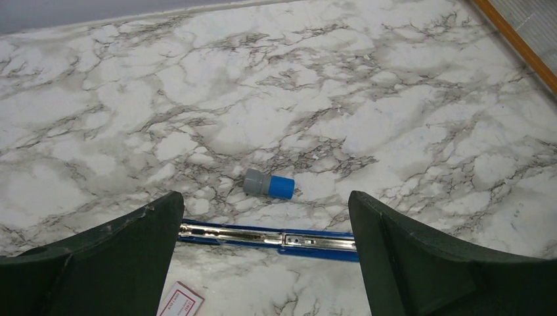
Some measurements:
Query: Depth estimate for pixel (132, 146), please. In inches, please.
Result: 15.9in
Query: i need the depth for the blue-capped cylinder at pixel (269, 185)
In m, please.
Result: 0.364m
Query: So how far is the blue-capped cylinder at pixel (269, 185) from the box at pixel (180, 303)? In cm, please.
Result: 17.5cm
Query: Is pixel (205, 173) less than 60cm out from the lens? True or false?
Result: True
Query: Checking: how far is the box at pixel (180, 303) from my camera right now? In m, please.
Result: 0.332m
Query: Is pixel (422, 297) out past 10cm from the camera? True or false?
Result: False
